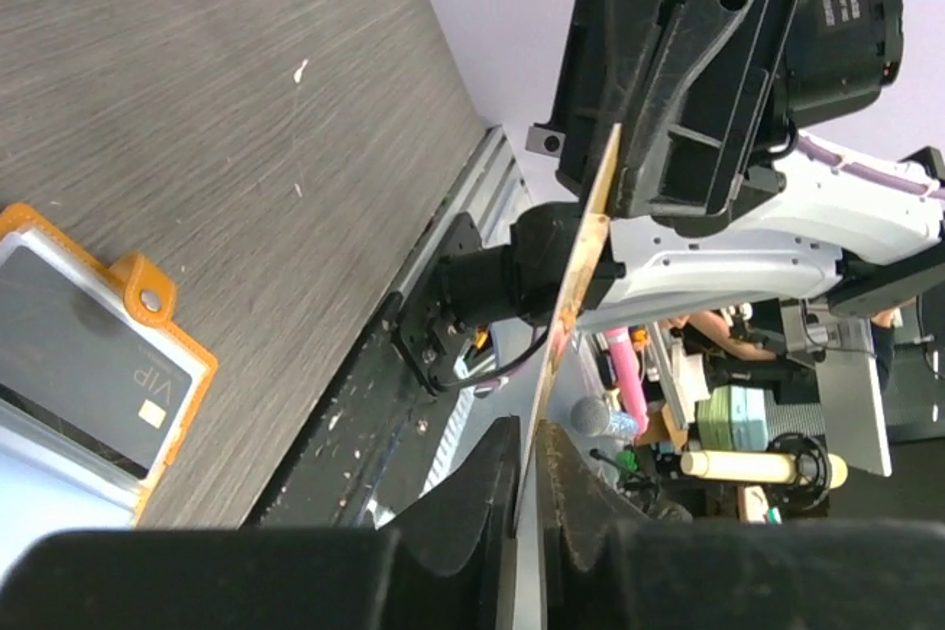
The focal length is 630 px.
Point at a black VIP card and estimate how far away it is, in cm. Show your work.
Position in the image: (35, 341)
Edges: (33, 419), (100, 304)
Span in the image = √((100 - 33)² + (419 - 304)²) = 133 px
Actual span ≈ 5.1 cm
Depth = focal length × actual span / span in the image = 630 × 5.1 / 133 = 24.2 cm
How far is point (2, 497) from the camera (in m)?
0.206
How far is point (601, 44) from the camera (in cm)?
20.6
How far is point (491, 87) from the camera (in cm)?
72.9
